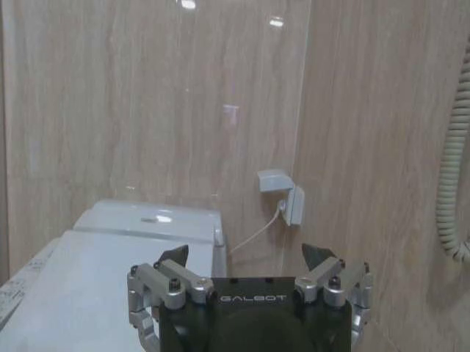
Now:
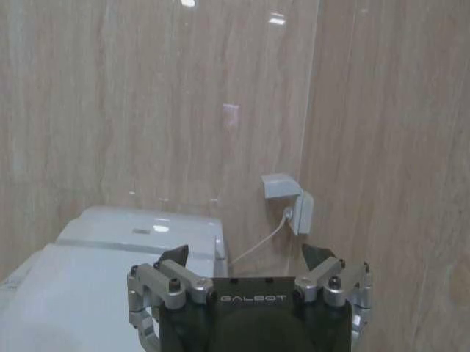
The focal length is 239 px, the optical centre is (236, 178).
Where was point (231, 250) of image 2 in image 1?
[229, 240]
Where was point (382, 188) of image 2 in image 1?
[358, 179]
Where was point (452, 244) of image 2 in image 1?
[406, 221]
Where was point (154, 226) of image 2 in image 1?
[159, 217]
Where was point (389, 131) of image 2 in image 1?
[364, 130]
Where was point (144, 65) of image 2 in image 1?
[149, 70]
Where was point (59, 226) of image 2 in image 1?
[71, 219]
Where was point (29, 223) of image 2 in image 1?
[44, 215]
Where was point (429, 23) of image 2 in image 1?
[393, 38]
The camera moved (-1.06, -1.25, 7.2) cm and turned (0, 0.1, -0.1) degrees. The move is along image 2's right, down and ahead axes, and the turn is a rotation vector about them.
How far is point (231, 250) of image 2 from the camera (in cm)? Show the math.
Match in image 1: (229, 240)
Lens distortion: small, but non-square pixels can throw off triangulation
Estimated depth ≈ 88.5 cm
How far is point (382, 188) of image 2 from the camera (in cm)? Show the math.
Match in image 1: (358, 179)
Lens distortion: small
Corrected for the turn = (358, 179) rotated by (0, -0.1, 0.1) degrees = (357, 179)
Disparity in x = 357 − 382 = -25 px
Pixels from centre = 357 − 236 = 121 px
Depth = (focal length × move right − pixels from centre × move ahead) / disparity = (239 × (-1.06) − 121 × 7.2) / (-25) = (-253.34 − 871.2) / (-25) = -1124.54 / (-25) = 45.0 cm
